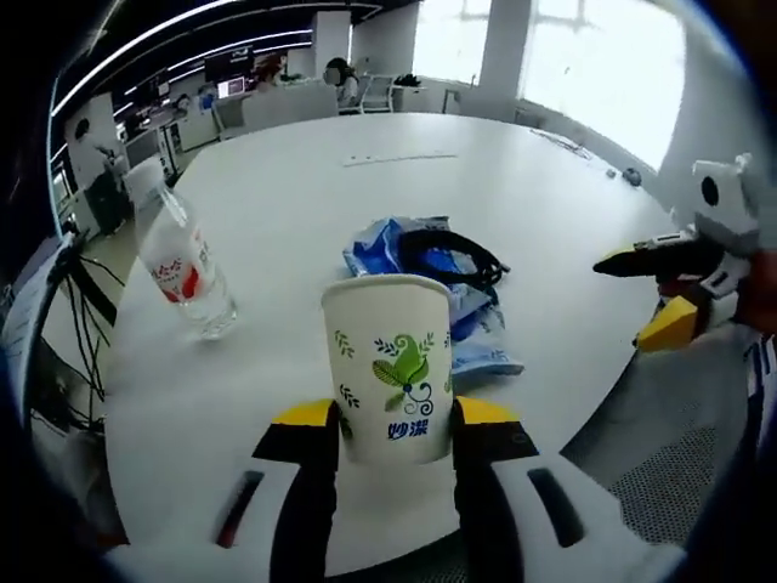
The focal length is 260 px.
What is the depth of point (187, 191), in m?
0.433
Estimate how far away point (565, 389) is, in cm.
19.7
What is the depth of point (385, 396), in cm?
9.1
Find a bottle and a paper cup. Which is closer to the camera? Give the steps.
Bottle: at (198, 288), depth ≈ 16.3 cm
Paper cup: at (386, 321), depth ≈ 9.9 cm
Depths: 9.9 < 16.3
Answer: paper cup
